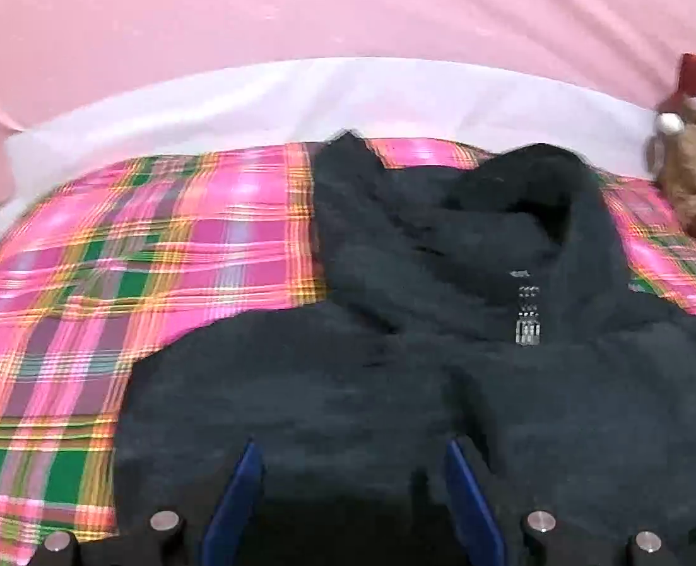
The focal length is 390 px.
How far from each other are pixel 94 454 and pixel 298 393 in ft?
0.485

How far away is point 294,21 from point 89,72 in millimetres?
368

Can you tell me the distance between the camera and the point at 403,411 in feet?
0.502

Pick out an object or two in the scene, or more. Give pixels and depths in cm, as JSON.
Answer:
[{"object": "plaid bed", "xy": [40, 351], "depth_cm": 24.6}]

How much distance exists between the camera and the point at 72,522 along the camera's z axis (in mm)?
143

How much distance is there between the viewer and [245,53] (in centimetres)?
54.8

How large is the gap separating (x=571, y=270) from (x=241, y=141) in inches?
22.02

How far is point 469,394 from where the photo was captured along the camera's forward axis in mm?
153

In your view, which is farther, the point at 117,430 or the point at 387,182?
the point at 387,182

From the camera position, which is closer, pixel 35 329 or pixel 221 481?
pixel 221 481

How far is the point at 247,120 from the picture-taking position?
61.2 centimetres

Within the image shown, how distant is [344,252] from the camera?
0.273 metres

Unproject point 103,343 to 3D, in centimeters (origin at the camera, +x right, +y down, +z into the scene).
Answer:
(-19.5, 4.1, 26.2)

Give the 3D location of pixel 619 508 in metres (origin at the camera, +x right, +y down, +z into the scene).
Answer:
(0.108, 0.083, 0.105)

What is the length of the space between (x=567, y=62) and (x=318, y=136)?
511mm

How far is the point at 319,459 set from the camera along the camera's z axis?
13.5 centimetres

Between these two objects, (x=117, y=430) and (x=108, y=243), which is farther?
(x=108, y=243)

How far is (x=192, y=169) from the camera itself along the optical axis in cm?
54.2
